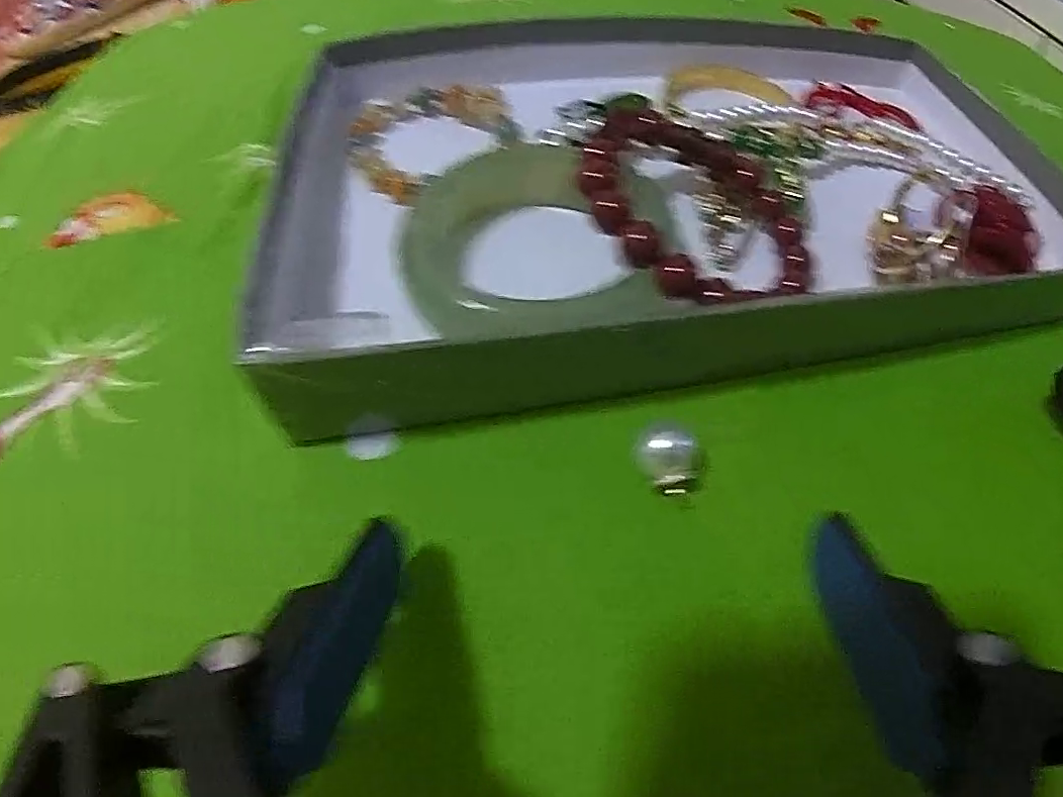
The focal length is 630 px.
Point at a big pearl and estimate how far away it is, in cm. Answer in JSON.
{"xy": [670, 455], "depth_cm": 13.8}
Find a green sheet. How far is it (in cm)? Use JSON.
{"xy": [608, 769], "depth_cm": 10.2}
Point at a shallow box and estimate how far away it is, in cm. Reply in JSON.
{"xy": [339, 350], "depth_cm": 11.9}
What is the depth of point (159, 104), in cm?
24.6
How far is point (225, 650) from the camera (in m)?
0.065
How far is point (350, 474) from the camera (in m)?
0.137
